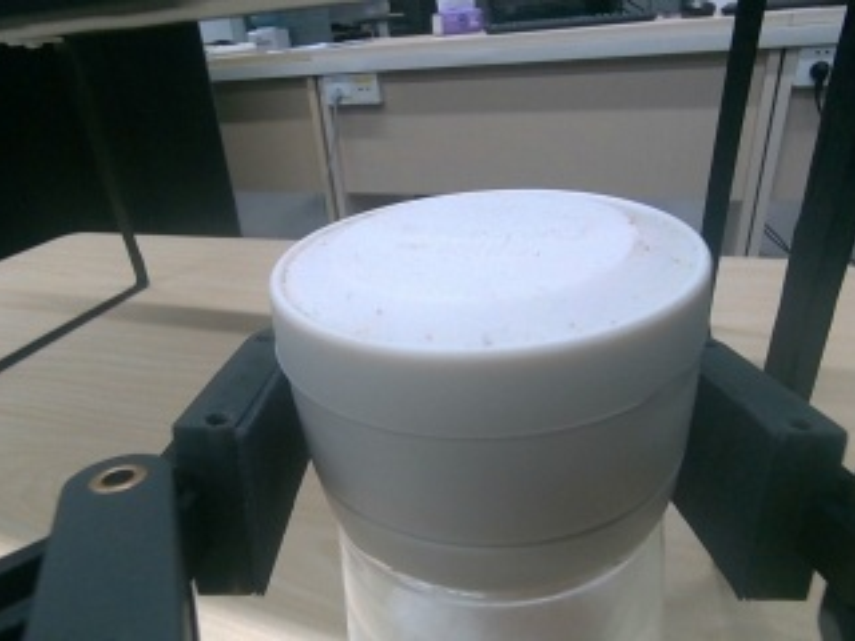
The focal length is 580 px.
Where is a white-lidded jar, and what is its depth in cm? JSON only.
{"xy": [492, 401], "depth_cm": 6.1}
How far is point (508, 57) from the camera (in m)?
1.439
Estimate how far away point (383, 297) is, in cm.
7.0
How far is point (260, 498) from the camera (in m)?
0.076
